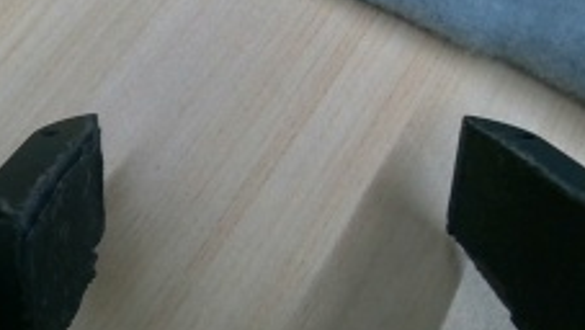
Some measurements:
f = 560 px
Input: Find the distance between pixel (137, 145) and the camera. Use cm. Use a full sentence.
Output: In camera coordinates, pixel (137, 145) has a depth of 11.0 cm.
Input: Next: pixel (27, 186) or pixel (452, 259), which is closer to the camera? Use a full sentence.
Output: Pixel (27, 186) and pixel (452, 259) differ in depth, and the closer of them is pixel (27, 186).
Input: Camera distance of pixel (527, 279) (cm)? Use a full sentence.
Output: From the viewpoint of this photo, pixel (527, 279) is 8.1 cm away.
